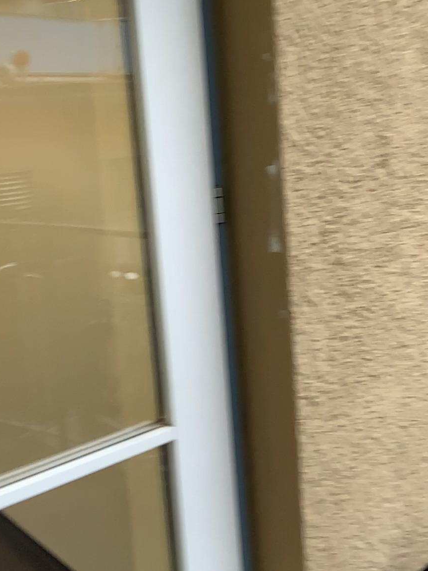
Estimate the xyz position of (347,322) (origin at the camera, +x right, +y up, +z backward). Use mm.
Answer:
(249, -69, -1472)

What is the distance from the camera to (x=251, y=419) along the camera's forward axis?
4.94 feet

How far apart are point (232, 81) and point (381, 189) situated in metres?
0.36

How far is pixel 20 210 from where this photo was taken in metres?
2.44

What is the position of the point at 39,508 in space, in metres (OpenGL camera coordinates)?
(-0.59, -0.75, -2.77)

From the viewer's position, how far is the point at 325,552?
1522 mm

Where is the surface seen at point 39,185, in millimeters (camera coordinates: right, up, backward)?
(-506, 292, -2301)

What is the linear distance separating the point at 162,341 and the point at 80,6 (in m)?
0.92

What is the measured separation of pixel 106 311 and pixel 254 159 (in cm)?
85

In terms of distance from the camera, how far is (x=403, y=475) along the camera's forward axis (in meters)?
1.65

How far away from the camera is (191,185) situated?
1388mm

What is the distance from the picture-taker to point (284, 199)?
4.40ft

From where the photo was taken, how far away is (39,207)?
7.63 feet

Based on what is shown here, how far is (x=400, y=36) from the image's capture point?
1.46 meters

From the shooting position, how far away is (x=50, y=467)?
4.19 feet

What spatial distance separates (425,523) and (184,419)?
64 cm
